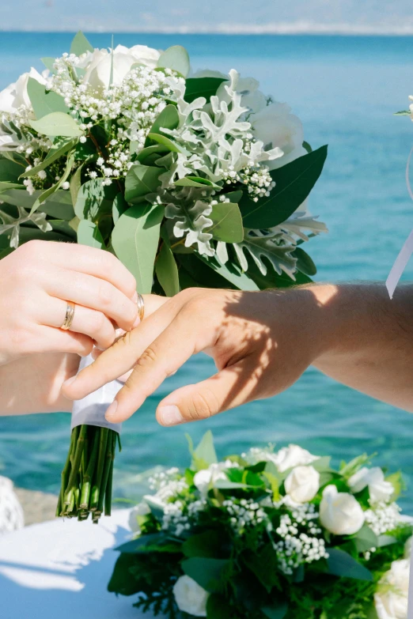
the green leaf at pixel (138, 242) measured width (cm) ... 4
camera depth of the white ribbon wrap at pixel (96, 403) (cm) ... 87
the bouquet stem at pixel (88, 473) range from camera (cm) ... 88
